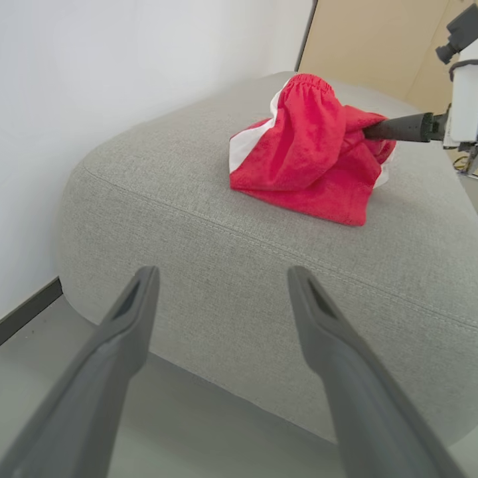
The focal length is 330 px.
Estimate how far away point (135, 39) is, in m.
0.538
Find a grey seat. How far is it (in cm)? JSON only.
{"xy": [405, 269], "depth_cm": 31.0}
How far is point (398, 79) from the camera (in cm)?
159.2
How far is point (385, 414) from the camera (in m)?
0.060
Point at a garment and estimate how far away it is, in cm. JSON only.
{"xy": [305, 160], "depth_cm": 29.9}
